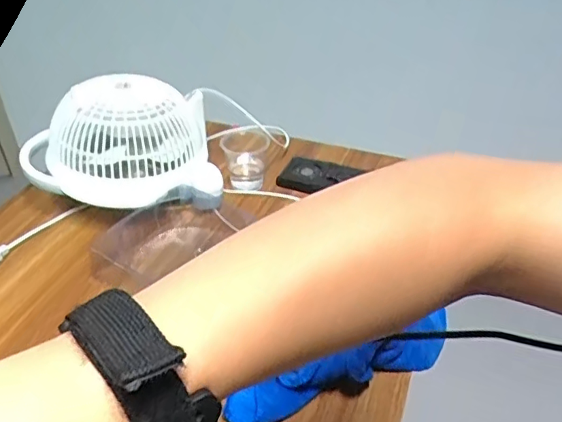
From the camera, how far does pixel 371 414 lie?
499 mm

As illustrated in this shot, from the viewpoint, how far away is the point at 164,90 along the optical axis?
0.797m

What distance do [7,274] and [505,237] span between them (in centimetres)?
62.3

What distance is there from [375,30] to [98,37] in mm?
905

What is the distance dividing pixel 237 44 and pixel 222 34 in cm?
4.8

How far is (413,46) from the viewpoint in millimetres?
508

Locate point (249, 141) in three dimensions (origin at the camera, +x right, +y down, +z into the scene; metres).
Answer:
(-0.049, -0.106, 0.813)

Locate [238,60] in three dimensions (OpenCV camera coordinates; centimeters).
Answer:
(-8.3, -29.2, 102.8)

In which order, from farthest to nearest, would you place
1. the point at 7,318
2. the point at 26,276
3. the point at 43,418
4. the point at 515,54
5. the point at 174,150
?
the point at 174,150
the point at 26,276
the point at 7,318
the point at 515,54
the point at 43,418

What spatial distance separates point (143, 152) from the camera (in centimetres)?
72.3

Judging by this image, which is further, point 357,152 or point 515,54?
point 357,152

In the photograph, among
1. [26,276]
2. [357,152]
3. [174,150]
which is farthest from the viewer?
[357,152]

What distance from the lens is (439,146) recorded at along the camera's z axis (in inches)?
31.12

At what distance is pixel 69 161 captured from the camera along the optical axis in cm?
72.8

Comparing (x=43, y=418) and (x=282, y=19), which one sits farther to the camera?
(x=282, y=19)

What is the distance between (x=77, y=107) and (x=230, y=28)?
14.48 inches

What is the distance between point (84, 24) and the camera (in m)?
1.254

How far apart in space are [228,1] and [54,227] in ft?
1.611

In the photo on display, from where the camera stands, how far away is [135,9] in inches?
45.33

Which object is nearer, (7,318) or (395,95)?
(7,318)

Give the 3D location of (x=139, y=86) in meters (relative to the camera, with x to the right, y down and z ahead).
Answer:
(-0.209, -0.184, 0.780)

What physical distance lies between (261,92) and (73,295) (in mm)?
580

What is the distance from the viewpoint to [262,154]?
2.674ft
